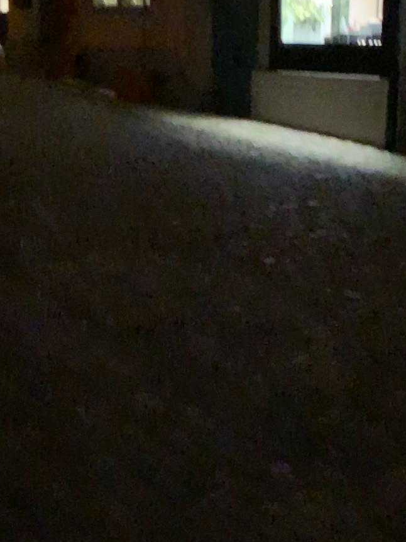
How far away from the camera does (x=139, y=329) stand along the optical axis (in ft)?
14.1

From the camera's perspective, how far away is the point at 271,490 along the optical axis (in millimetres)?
2965

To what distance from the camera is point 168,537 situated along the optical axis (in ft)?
8.79

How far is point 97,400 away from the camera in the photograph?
356 centimetres

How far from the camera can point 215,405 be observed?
357 cm

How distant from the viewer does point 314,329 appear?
14.3 ft
